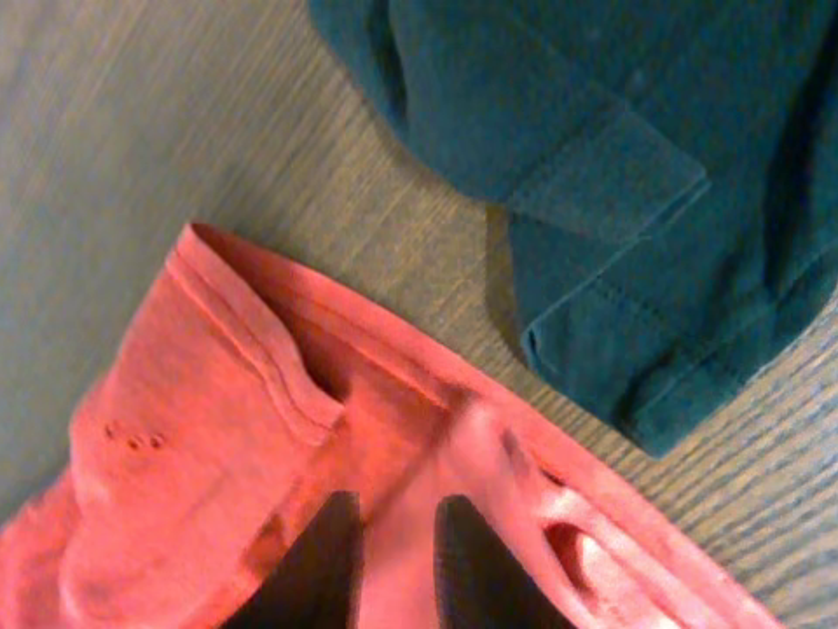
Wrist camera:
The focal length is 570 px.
With the wrist camera held in place, toward which side should the red fabric at (x=217, y=444) be moved to centre it horizontally in the image? Right.
Locate the dark teal fabric at (x=706, y=140) first; is the red fabric at (x=217, y=444) on its left or right side in the image? Left.
To reach the red fabric at (x=217, y=444) in this image, which way should the dark teal fabric at (x=706, y=140) go vertically? Down.
